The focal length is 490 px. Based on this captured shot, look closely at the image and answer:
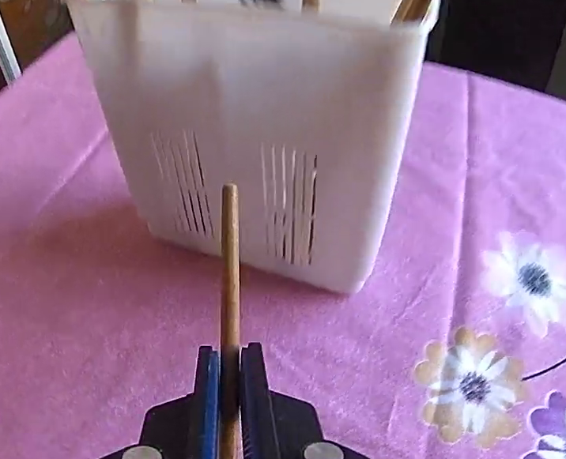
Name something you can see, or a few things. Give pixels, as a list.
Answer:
- darker chopstick (230,263)

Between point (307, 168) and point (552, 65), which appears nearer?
point (307, 168)

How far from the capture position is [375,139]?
0.560 ft

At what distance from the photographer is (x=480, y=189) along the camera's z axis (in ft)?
1.02

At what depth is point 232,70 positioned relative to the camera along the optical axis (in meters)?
0.17

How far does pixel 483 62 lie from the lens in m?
1.24

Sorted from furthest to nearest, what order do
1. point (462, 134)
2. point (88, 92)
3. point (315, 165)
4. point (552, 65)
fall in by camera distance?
point (552, 65)
point (88, 92)
point (462, 134)
point (315, 165)

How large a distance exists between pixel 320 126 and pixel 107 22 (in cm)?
9.0

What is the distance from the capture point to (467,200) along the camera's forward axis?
0.31 meters

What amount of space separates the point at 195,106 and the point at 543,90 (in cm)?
100.6

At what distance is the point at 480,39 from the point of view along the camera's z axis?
1.23 m

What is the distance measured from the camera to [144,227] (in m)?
0.29

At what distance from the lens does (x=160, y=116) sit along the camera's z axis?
19.8cm

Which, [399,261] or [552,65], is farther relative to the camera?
[552,65]

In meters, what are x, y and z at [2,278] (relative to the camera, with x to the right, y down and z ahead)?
(-0.172, 0.030, 0.265)

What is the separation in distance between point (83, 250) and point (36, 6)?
1.40 metres

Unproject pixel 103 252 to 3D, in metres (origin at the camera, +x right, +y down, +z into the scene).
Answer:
(-0.108, 0.014, 0.279)

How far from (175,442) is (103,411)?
152 mm
